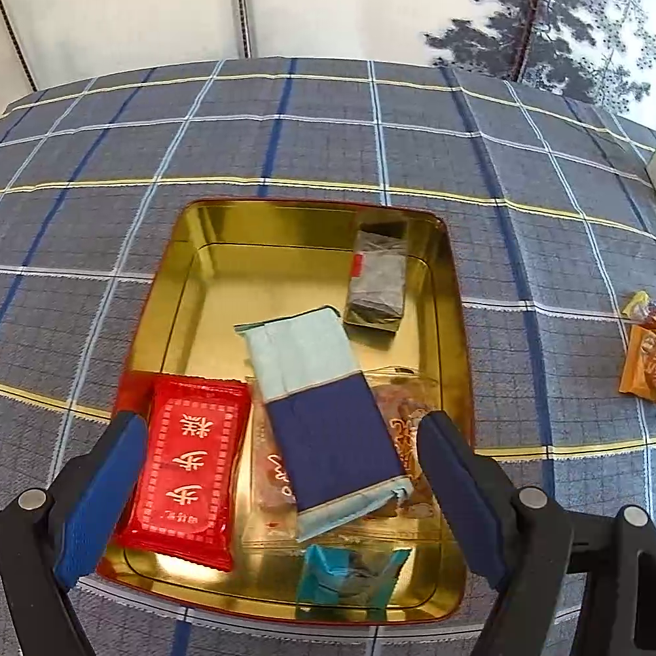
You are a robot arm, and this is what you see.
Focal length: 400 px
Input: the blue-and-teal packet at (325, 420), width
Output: I'd estimate 0.052 metres.
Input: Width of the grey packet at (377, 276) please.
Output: 0.035 metres
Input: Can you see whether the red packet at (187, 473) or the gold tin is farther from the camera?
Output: I'd go with the gold tin.
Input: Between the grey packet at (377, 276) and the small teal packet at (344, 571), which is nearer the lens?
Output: That would be the small teal packet.
